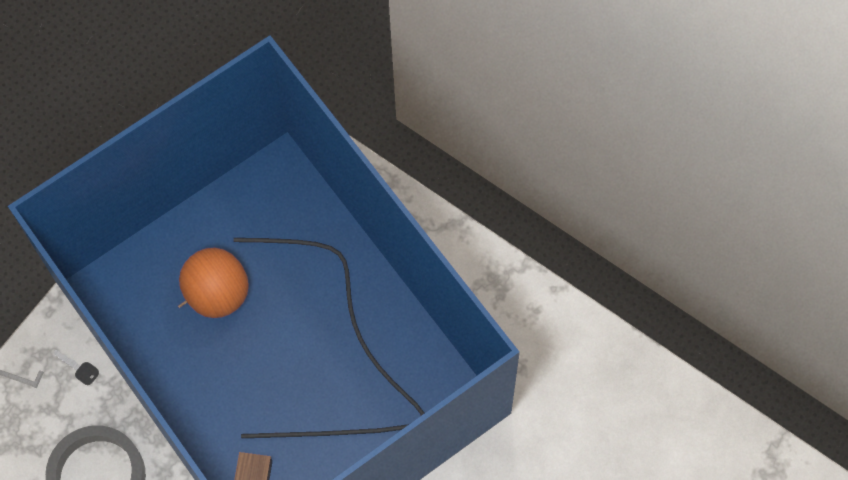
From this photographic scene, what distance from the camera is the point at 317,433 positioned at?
1.804 metres

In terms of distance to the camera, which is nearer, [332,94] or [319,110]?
[319,110]

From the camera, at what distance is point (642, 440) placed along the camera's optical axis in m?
1.805

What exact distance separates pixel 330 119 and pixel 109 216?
0.277 meters

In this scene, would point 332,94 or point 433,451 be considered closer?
point 433,451

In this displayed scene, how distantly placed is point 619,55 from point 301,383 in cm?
53.1

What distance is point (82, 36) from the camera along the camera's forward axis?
8.879 ft

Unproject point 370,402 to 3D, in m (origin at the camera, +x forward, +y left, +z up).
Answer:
(1.819, 0.055, -0.167)

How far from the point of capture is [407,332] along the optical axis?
184.5 centimetres

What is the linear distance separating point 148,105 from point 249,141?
82.0 cm

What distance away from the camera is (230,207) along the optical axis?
1896mm

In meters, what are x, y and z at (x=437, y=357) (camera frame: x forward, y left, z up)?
(1.835, -0.014, -0.122)

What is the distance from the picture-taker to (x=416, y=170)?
2.623 m

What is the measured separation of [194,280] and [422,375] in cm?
25.4

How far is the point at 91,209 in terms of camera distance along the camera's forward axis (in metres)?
1.773

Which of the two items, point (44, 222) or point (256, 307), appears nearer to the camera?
point (44, 222)

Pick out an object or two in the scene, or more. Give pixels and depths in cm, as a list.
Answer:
- key (81, 369): 183.5 cm

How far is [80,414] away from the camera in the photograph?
5.977 ft
